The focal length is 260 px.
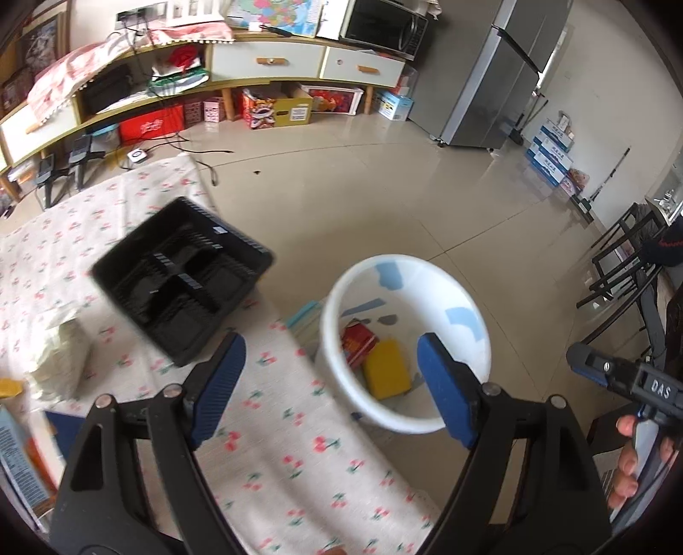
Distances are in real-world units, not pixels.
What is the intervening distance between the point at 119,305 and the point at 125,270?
0.052 m

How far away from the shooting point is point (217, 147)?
2.728 feet

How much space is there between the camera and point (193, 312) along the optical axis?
184 millimetres

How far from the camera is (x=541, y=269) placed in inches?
35.47

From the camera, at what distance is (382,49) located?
91.5cm

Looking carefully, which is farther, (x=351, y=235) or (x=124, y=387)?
(x=351, y=235)

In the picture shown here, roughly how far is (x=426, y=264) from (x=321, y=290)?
1.108 ft

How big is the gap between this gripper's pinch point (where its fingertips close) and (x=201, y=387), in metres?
0.074

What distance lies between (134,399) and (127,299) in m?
0.081

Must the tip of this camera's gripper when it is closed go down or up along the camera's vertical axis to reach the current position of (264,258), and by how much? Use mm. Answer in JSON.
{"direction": "up", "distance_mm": 42}

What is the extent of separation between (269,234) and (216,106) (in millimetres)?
717

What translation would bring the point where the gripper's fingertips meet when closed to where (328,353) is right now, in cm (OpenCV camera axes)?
(-0.1, 3.3, 7.2)

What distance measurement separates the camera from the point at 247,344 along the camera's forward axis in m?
0.186

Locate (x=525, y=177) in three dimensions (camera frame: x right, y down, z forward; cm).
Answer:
(154.0, -71.7, 156.5)

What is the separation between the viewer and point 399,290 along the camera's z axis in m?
0.325

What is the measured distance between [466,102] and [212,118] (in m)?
1.236

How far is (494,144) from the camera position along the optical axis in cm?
149.8

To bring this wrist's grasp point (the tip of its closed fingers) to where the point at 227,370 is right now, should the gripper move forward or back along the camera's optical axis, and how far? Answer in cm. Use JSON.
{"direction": "back", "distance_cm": 4.3}

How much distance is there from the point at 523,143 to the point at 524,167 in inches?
39.11

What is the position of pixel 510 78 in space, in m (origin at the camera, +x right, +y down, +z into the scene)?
(1.037, -1.097, 0.936)

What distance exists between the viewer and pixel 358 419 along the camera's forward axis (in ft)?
0.633

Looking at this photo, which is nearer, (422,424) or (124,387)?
(124,387)

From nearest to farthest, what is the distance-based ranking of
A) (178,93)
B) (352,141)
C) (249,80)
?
(178,93) < (249,80) < (352,141)

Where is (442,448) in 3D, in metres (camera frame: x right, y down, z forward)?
(0.246, 0.395, 0.438)

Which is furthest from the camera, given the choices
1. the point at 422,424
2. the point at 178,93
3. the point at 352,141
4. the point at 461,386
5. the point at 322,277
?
the point at 352,141

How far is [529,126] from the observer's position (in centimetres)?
217.2
